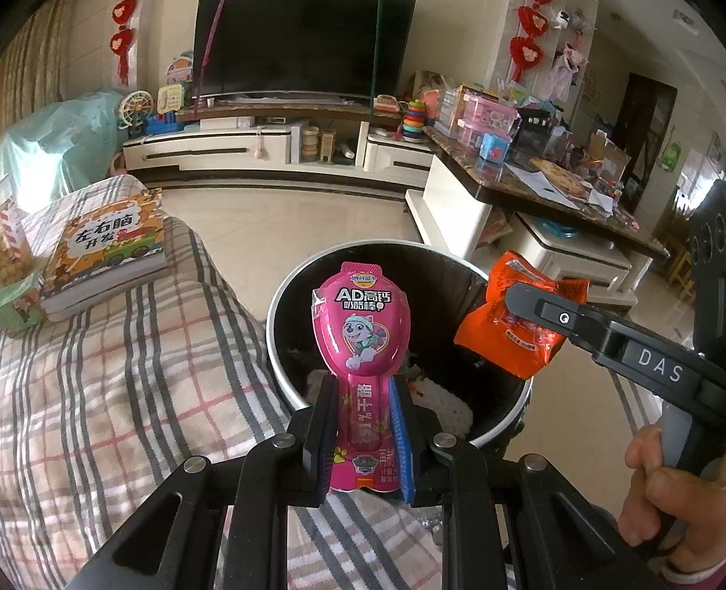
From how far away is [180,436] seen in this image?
145 millimetres

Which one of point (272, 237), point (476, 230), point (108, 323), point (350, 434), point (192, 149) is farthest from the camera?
point (192, 149)

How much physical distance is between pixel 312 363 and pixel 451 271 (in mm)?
154

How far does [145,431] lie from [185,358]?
0.200 ft

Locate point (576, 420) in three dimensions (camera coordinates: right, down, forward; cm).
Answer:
(71.4, 40.5, 74.3)

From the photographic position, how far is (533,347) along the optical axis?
0.452ft

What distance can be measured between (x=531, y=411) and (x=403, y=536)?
0.831 metres

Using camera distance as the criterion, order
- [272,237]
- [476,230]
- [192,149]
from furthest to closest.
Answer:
[192,149] > [272,237] > [476,230]

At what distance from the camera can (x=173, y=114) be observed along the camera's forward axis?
1270 millimetres

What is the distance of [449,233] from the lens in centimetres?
105.6

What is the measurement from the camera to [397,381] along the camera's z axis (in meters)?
0.106

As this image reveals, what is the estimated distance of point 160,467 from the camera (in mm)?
129

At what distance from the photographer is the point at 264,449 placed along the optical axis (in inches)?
2.75

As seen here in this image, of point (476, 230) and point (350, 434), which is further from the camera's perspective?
point (476, 230)

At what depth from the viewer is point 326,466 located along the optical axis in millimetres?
75

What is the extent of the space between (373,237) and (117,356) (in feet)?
3.854

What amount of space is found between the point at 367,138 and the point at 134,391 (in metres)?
1.573

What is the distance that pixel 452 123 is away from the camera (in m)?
0.994

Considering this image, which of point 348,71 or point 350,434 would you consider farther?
point 348,71

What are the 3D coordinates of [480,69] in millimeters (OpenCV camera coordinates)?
(728, -1422, 1370)

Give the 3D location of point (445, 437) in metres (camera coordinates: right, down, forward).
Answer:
(0.023, 0.040, 0.076)

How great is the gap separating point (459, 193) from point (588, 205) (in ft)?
1.729

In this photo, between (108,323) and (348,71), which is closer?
(108,323)
